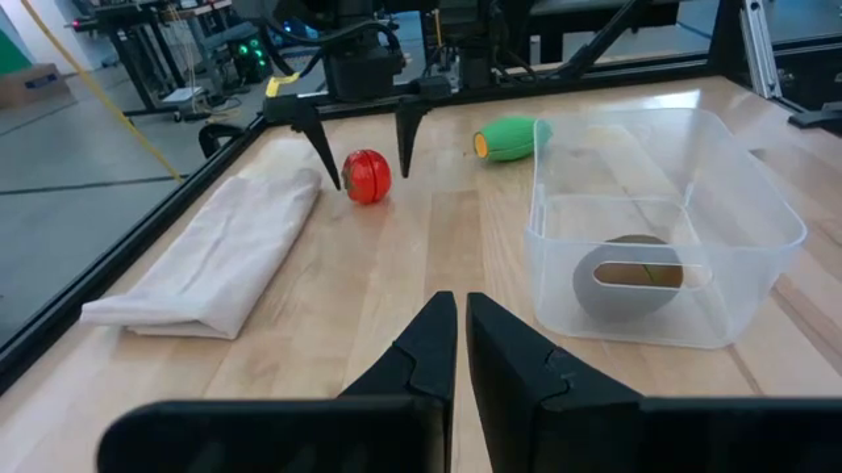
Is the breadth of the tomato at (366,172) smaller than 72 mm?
yes
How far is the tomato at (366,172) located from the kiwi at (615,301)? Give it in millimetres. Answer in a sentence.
The distance from the tomato at (366,172) to the kiwi at (615,301) is 265 mm.
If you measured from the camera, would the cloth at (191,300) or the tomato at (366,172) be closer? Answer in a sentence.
Comparing the cloth at (191,300) and the tomato at (366,172), the smaller distance from the camera belongs to the cloth.
